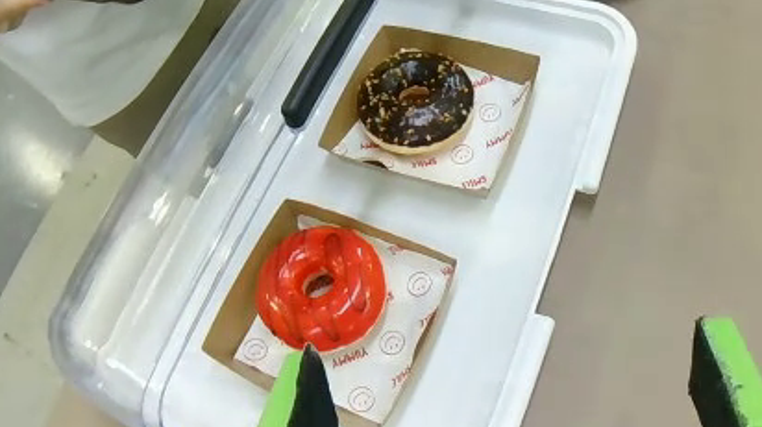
Prompt: How wide does the hand have to open to take the chocolate donut near (x=417, y=98)? Tell me briefly.
Response: Probably around 0.091 m.

Prompt: Please report the distance between the lens and the chocolate donut near (x=417, y=98). Tell me briefly.
Response: Its depth is about 0.526 m.

Prompt: Checking: how far is the red glazed donut near (x=330, y=318) from my camera right now? Tell me briefly.
Response: Maybe 0.431 m.

